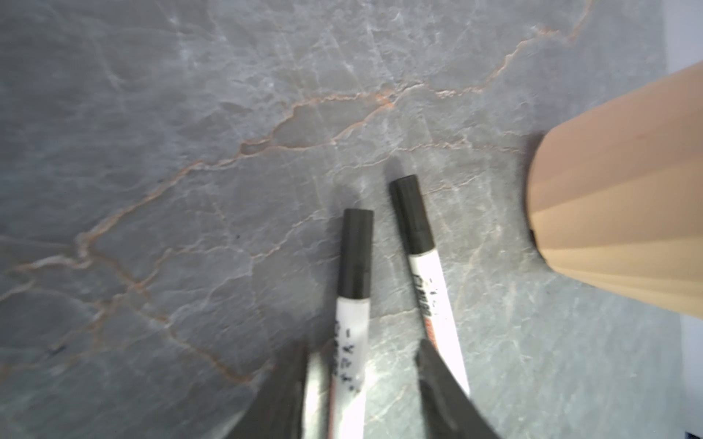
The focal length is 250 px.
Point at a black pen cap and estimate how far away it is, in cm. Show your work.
Position in the image: (357, 229)
Endpoints: (341, 253), (371, 254)
Size in the image = sqrt((371 - 341)^2 + (254 - 253)^2) = 30 px
Actual size ≈ 1.3 cm
Distance = focal length * actual size / size in the image = 250 * 1.3 / 30 = 10.8 cm
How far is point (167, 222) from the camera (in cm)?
8.1
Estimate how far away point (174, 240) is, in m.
0.082
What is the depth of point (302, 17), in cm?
10.2
